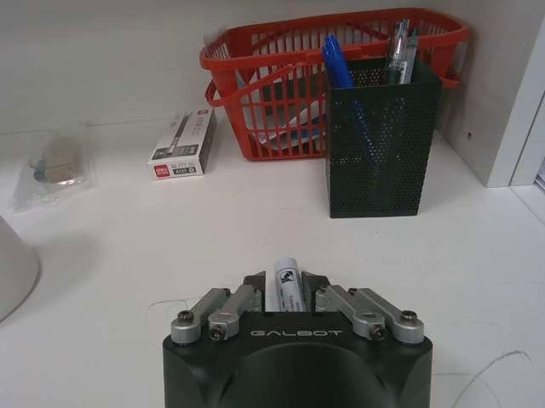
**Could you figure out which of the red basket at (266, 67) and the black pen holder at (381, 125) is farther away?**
red basket

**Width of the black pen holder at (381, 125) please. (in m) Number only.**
0.073

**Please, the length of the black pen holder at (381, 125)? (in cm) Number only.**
12.8

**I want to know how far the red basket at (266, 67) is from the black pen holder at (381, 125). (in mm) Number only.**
124

